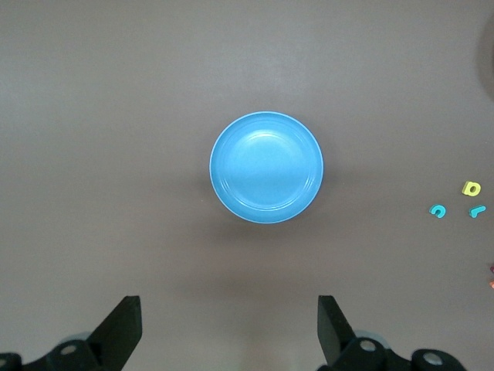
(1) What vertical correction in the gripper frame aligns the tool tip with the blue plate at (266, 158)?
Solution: Up by 8.4 cm.
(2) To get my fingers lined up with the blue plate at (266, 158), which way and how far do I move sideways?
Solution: Right by 4.0 cm.
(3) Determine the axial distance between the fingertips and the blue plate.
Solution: 37.9 cm.
